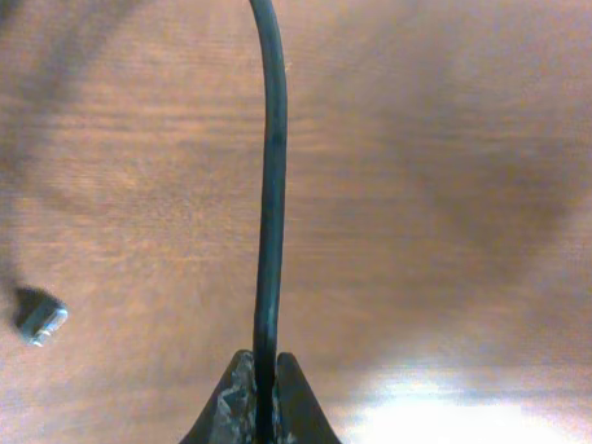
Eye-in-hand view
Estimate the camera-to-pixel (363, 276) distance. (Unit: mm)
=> 245
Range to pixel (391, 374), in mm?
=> 244
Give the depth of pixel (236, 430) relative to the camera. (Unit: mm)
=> 61
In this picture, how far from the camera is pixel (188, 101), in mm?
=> 229
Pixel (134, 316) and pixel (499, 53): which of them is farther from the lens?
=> pixel (499, 53)
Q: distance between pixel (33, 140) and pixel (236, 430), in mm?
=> 206
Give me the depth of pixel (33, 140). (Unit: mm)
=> 207
